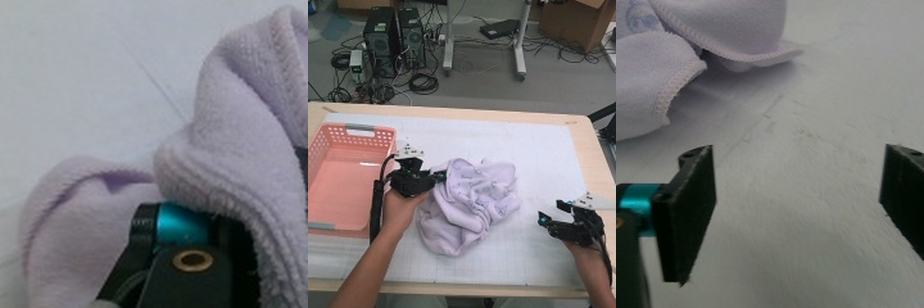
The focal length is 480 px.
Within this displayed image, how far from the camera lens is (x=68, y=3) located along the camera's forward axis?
0.920 feet

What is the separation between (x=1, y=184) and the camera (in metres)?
0.20

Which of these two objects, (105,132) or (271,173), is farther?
(105,132)

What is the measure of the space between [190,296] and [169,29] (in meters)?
0.24

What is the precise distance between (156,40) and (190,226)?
20.4 cm

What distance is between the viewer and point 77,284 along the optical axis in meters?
0.14

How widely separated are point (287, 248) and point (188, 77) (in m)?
0.19

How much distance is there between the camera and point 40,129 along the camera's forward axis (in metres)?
0.22

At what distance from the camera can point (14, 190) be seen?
0.20m

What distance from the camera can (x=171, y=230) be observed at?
3.45 inches

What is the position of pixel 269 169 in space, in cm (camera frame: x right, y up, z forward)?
(2.2, -0.3, 8.8)

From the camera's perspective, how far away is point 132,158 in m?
0.22

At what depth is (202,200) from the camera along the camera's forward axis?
3.49 inches

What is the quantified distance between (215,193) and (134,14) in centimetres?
22.1

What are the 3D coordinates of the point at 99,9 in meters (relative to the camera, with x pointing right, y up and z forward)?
(-0.030, 0.083, 0.282)

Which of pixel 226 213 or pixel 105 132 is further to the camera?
pixel 105 132

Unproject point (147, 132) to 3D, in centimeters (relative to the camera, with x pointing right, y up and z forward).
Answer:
(-0.2, 1.0, 23.1)

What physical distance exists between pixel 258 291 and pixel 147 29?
221 millimetres

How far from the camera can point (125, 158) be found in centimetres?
21.8

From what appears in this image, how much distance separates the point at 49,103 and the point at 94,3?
0.09 m
